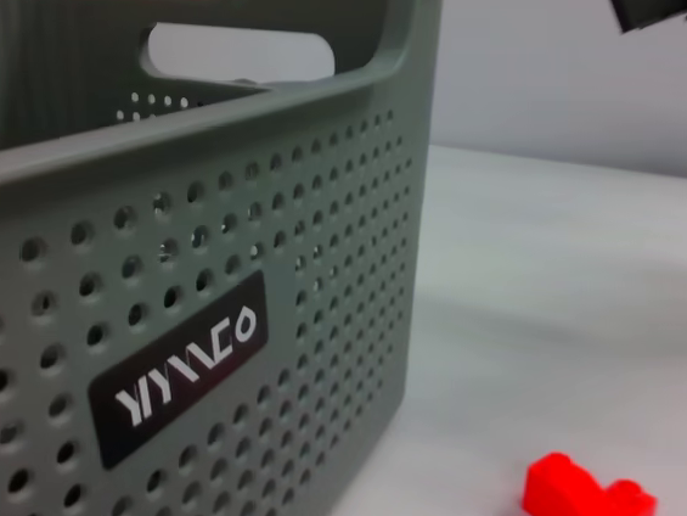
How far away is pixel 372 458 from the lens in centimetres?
30.3

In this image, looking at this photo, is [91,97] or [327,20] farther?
[91,97]

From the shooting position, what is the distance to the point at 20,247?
0.12 metres

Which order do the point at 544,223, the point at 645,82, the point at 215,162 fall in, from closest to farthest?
1. the point at 215,162
2. the point at 544,223
3. the point at 645,82

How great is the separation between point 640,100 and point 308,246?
62.2 cm

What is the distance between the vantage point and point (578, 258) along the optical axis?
0.52 meters

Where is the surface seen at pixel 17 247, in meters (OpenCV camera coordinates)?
(-0.053, -0.002, 0.121)

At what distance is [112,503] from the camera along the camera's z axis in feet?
0.50

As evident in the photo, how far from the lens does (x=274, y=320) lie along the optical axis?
19.5cm

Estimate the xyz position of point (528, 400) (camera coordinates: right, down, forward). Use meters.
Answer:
(0.086, 0.067, 0.348)

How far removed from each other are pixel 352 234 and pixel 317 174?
0.03 meters

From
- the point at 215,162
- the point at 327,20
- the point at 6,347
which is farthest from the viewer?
the point at 327,20

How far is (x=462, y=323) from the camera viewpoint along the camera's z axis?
1.381ft

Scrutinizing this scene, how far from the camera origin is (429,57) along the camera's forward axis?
264mm

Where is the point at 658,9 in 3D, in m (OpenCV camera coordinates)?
(0.129, -0.102, 0.312)

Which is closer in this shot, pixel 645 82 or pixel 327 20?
pixel 327 20

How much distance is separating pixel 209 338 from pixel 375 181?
3.73 inches

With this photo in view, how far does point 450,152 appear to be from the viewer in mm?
800

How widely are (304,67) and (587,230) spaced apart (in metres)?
0.35

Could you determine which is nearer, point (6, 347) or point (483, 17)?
point (6, 347)

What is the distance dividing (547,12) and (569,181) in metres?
0.18

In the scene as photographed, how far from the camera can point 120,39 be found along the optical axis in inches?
14.90

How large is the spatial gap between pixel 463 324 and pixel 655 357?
0.10m
